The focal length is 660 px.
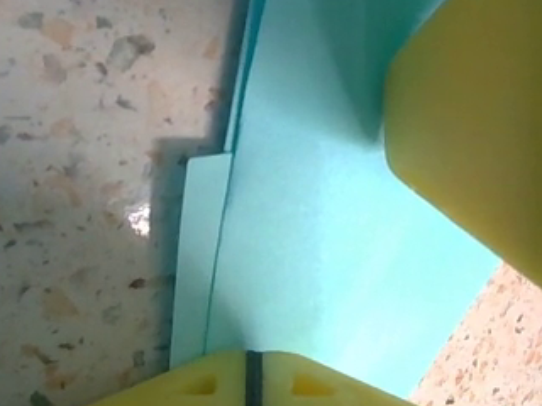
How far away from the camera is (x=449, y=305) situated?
0.420ft

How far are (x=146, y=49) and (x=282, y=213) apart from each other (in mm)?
31

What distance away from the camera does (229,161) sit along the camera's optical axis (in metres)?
0.086

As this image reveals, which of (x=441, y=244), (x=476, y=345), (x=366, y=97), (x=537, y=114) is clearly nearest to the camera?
(x=537, y=114)

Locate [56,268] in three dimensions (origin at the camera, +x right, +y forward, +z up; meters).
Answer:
(-0.024, 0.075, -0.007)

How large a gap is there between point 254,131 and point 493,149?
3.2 cm

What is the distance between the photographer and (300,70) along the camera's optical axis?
0.089 m

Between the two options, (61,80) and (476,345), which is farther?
(476,345)

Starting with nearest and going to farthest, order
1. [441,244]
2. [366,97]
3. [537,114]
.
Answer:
[537,114], [366,97], [441,244]

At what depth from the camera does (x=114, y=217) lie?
0.256 ft

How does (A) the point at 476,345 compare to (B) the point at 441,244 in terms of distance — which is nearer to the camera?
(B) the point at 441,244

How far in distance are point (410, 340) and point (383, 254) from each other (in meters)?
0.022

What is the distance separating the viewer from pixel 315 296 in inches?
4.04

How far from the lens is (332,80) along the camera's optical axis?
0.305 feet

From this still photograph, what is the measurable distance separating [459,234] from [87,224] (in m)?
0.072

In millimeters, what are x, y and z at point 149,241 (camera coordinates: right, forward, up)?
(-15, 82, -5)

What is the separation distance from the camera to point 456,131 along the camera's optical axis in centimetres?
7.5

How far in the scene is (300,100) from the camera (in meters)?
0.090

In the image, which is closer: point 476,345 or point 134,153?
point 134,153

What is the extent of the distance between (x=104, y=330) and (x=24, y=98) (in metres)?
0.030

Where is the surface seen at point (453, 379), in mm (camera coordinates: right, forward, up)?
(37, 138, -36)

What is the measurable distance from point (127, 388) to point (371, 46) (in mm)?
57

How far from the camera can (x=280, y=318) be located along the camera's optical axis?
0.099 metres
